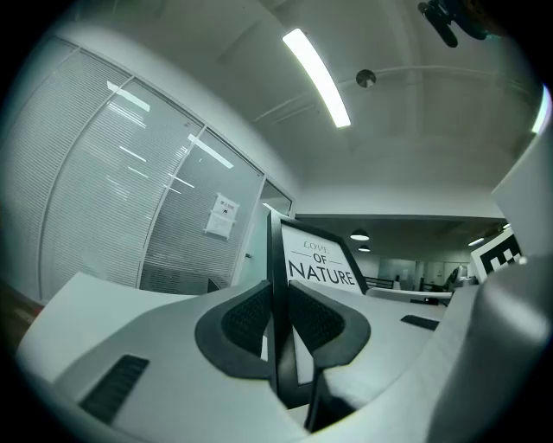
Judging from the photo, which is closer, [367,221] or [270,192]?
[270,192]

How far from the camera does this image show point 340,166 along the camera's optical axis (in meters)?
2.33

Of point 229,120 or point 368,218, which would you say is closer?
point 229,120

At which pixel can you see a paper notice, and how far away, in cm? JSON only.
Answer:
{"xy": [220, 215], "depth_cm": 141.4}

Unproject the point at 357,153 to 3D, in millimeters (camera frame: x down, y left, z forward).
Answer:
(-1297, -1570, 2168)

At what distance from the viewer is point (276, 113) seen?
70.21 inches

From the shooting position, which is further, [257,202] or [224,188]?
[257,202]

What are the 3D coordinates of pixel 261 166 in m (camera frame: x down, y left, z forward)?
(-0.780, 0.230, 1.830)

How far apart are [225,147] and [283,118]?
1.01 metres

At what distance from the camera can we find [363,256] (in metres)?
5.91

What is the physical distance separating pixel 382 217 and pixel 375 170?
837 millimetres

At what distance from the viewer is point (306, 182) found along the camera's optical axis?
271.8 centimetres

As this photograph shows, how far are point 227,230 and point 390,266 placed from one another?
7477mm

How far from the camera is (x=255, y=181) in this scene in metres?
1.77

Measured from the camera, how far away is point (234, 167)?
150.3 cm

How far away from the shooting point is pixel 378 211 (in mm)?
1734

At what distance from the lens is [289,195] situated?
2424mm

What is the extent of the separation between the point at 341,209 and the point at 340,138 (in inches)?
53.30
